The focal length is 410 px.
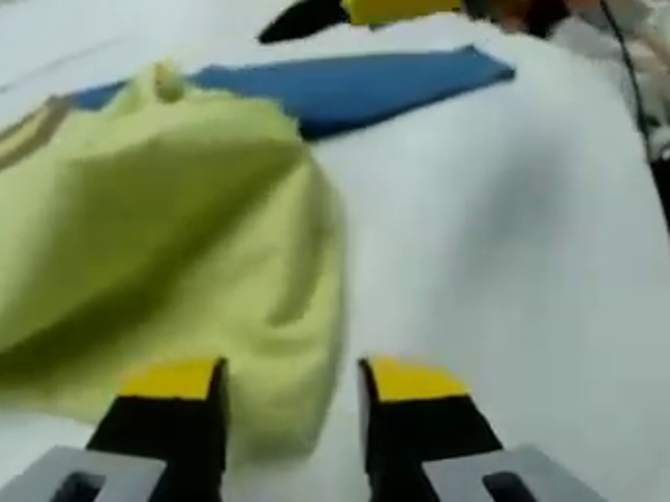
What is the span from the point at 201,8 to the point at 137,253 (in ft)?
1.622

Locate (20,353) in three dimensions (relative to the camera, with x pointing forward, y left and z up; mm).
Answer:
(125, 120, -46)

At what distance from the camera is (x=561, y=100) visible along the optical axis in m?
0.365

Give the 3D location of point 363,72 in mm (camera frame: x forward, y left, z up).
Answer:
(338, -27, 154)

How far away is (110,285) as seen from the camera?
137mm

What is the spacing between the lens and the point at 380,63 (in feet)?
1.181

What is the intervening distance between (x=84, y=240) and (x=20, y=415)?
0.073m

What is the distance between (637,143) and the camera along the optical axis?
32.1cm

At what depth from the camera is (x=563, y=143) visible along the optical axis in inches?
11.60

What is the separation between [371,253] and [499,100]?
0.241 meters

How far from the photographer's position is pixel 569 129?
1.038ft

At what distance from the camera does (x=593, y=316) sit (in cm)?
17.4

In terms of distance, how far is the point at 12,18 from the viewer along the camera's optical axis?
0.476m

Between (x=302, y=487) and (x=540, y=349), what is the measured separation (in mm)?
111

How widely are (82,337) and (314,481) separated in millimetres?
99

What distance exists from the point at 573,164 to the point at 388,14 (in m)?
0.223

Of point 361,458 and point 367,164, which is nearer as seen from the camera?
point 361,458

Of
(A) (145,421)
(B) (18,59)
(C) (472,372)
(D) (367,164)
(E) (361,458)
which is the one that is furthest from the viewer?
(B) (18,59)

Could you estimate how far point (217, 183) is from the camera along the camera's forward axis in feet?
0.490

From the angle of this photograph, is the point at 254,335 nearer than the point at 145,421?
No

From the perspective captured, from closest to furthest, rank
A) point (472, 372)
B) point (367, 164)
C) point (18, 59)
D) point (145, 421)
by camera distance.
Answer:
point (145, 421) → point (472, 372) → point (367, 164) → point (18, 59)

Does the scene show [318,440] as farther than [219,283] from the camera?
No

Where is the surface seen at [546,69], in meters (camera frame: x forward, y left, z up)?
(0.437, -0.274, 0.215)
